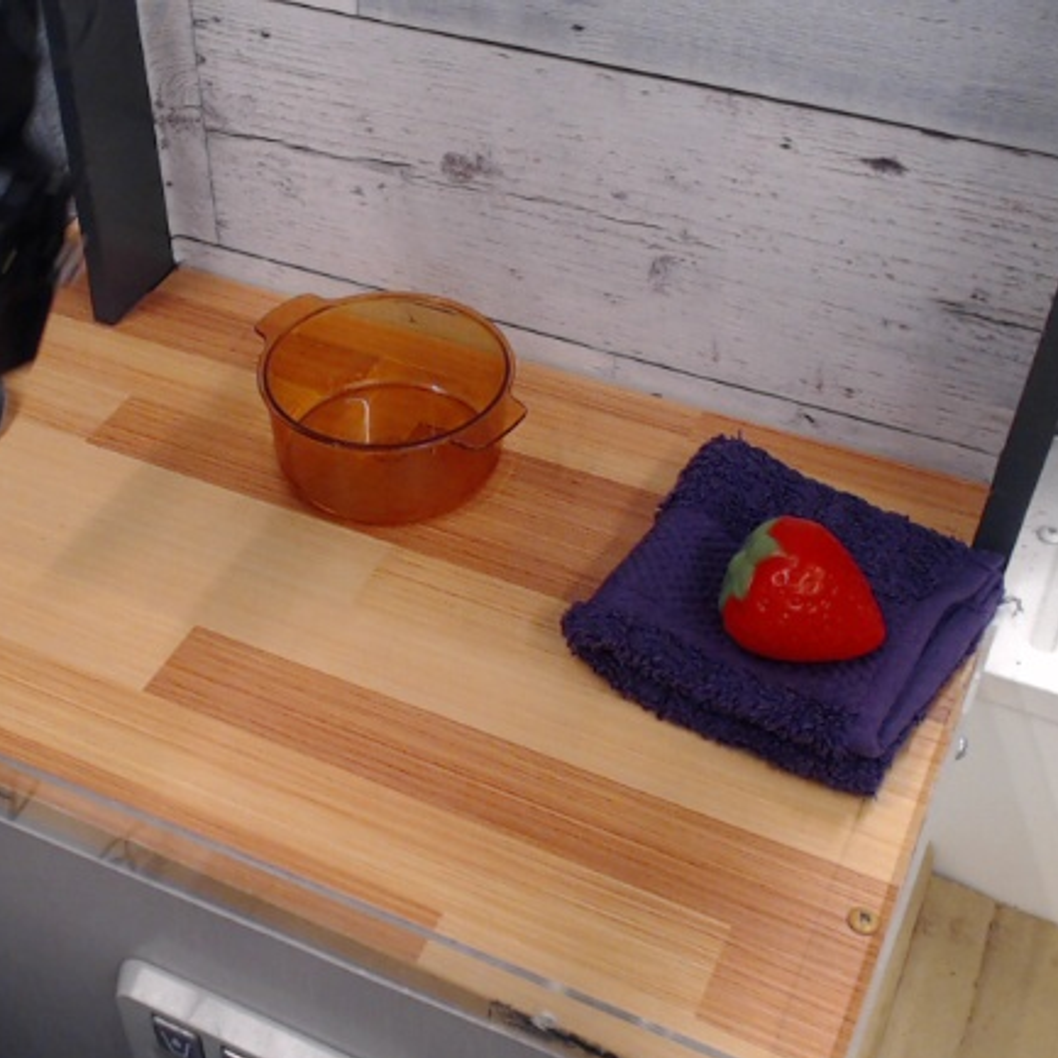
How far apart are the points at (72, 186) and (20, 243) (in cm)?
2.1
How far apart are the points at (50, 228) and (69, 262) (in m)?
0.011
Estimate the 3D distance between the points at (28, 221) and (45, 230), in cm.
0.6
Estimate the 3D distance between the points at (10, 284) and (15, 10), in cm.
7.0
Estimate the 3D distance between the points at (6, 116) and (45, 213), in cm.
4.0
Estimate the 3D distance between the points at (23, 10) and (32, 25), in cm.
0.6
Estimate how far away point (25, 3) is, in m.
0.382
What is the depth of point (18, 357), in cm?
41.0
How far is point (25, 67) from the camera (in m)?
0.391
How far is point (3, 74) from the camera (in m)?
0.385
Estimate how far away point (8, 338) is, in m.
0.403
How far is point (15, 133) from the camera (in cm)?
38.6
